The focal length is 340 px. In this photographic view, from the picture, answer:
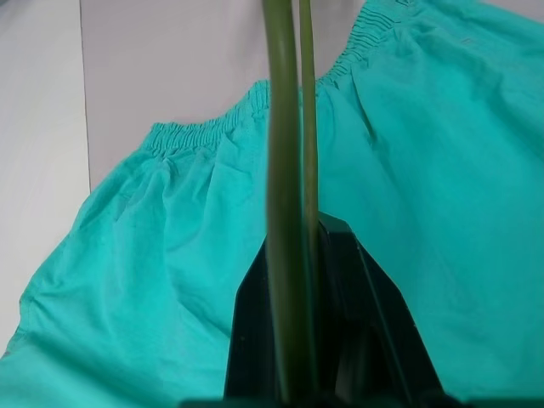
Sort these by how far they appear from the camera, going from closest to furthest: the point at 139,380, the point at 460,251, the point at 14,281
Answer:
1. the point at 460,251
2. the point at 139,380
3. the point at 14,281

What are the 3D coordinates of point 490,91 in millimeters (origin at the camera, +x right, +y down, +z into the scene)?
(117, -61, 174)

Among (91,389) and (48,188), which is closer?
(91,389)

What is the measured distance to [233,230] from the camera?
198 millimetres

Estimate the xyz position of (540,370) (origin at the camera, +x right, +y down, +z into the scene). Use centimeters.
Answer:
(11.2, 6.7, 13.7)

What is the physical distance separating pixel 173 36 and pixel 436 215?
0.29 meters

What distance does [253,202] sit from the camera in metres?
0.20

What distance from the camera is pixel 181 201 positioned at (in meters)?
0.22

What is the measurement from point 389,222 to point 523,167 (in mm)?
70

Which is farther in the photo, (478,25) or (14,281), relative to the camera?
(14,281)

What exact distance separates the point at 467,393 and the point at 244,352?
131 millimetres

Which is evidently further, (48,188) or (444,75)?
(48,188)

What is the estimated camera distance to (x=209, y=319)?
0.644 feet

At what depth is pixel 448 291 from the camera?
156 mm

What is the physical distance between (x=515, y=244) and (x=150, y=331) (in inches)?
8.34

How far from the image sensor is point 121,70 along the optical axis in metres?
0.34

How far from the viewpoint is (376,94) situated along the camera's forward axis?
187mm

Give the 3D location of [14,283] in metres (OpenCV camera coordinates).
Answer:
(-0.222, 0.067, 0.291)

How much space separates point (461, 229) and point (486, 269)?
0.070 ft

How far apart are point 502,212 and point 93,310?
0.865 ft

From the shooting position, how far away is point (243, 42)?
0.28 meters

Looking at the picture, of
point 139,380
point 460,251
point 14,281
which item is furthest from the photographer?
point 14,281

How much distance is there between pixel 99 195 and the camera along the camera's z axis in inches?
10.24
